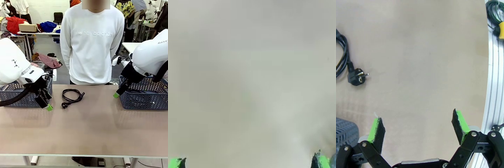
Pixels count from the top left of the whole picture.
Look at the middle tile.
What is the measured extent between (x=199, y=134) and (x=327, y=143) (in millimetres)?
185

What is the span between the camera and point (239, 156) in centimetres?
31.9

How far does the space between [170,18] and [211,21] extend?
6.7 cm

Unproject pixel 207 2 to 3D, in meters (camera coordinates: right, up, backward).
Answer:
(-0.069, 0.128, -0.352)

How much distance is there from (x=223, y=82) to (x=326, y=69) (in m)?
0.15

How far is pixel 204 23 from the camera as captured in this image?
34.7 centimetres

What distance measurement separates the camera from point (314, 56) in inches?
13.37

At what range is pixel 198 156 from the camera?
12.55 inches

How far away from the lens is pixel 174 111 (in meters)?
0.33

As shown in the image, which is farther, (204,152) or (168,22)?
(168,22)

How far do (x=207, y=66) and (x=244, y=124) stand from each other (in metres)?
0.10

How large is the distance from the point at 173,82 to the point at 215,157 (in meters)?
0.12

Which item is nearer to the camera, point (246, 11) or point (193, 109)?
point (193, 109)

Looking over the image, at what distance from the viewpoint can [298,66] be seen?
0.34 m

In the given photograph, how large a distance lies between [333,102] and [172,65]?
24.5 centimetres

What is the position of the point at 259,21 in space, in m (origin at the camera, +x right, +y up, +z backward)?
(0.011, 0.095, -0.347)

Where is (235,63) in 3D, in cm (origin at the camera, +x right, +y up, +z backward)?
(-2.3, 3.0, -33.8)

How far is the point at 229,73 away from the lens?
336mm

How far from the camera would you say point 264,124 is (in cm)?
32.6

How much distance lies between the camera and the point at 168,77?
33.5cm
